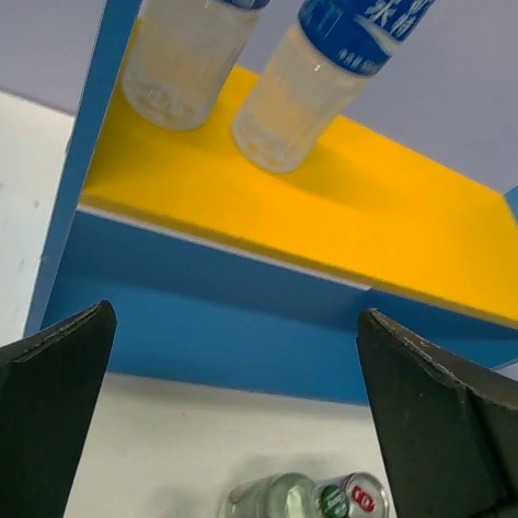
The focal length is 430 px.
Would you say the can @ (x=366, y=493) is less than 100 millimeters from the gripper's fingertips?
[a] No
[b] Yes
a
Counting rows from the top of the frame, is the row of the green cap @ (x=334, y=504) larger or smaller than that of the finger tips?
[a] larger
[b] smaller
a
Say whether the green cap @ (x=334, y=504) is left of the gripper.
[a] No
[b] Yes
a
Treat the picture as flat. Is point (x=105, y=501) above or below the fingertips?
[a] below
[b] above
a
